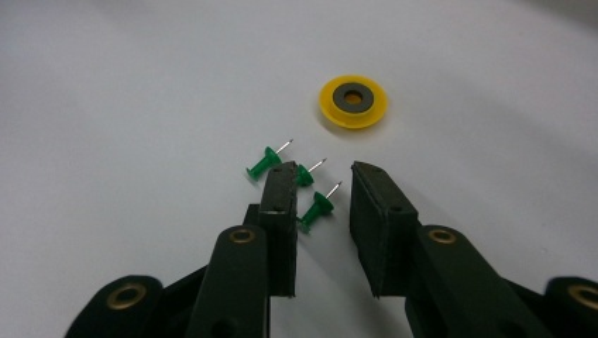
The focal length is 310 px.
(1) What's the distance between the spot at column 274, row 33 and the small yellow disc at column 353, row 103? (in inches)
Solution: About 2.6 inches.
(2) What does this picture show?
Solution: A black two-fingered gripper reaches over a pale surface holding three green push pins and a round yellow object with a dark ring on top.
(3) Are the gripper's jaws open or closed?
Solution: The gripper's jaws are open, with a gap between them.
(4) For this image, determine the depth of the small yellow disc at column 353, row 103. (in inches)
Solution: The camera is 5.2 inches from the small yellow disc at column 353, row 103.
(5) I need to know which is nearer the camera, the spot at column 346, row 119 or the spot at column 312, row 261.
Solution: The spot at column 312, row 261 is nearer the lens.
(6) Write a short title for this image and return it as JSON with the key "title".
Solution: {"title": "Robot gripper above small objects on a pale surface"}
